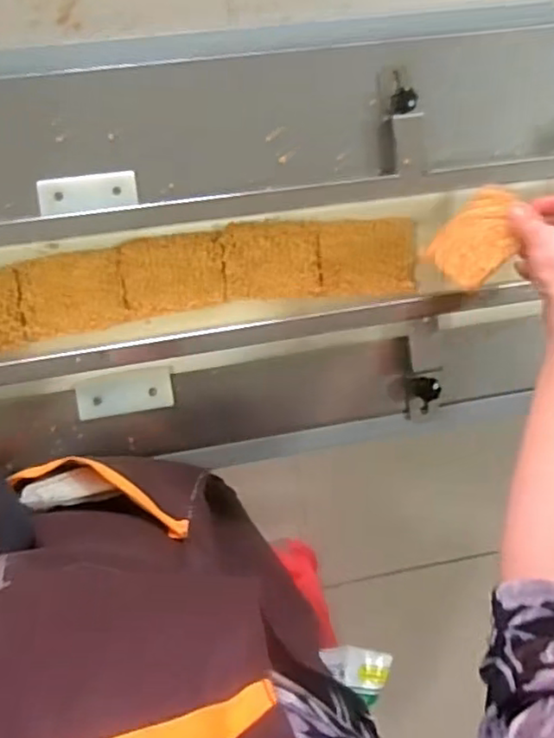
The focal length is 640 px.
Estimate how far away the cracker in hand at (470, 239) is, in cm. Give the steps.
Endpoints: (439, 274), (517, 198)
True size ≈ 9.7 cm
Size in pixels = √((517 - 439)² + (274 - 198)²) = 109 px
Depth = focal length × true size / size in pixels = 640 × 9.7 / 109 = 57.0 cm
